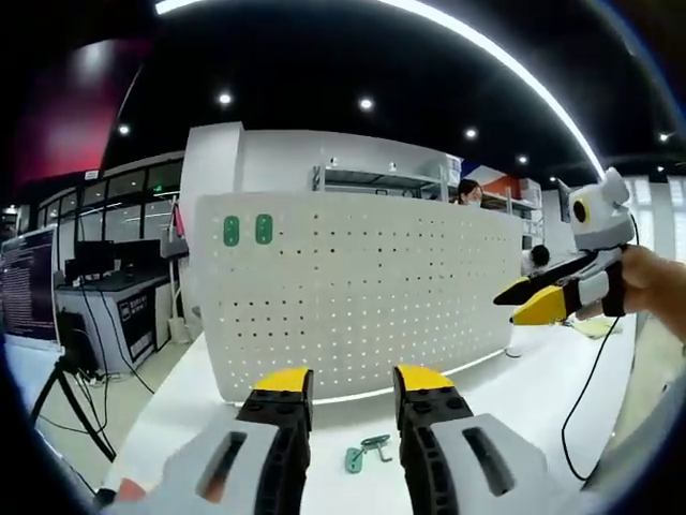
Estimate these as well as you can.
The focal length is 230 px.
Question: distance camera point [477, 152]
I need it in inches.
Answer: 125.7 inches

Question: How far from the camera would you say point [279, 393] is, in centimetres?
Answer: 7.6 centimetres

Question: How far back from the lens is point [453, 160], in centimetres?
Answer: 264.5 centimetres

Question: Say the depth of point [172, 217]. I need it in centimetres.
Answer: 189.3 centimetres

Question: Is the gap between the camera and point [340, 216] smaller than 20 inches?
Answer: yep

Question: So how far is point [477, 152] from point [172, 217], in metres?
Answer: 4.632 metres

